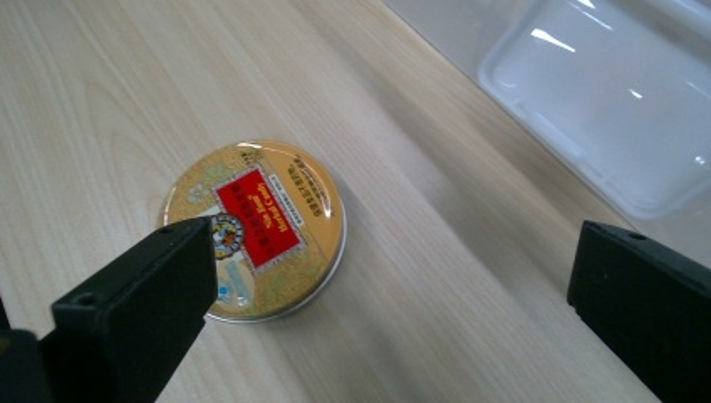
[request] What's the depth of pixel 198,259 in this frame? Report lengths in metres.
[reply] Roughly 0.078 m from the viewpoint.
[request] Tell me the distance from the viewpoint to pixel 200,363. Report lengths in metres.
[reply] About 0.137 m.
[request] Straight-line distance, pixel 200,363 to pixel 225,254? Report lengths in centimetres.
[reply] Roughly 4.5 cm in a straight line.
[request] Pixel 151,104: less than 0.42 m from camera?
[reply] yes
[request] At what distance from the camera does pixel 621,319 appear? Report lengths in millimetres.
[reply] Its depth is about 74 mm.
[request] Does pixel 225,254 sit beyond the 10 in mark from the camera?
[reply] no
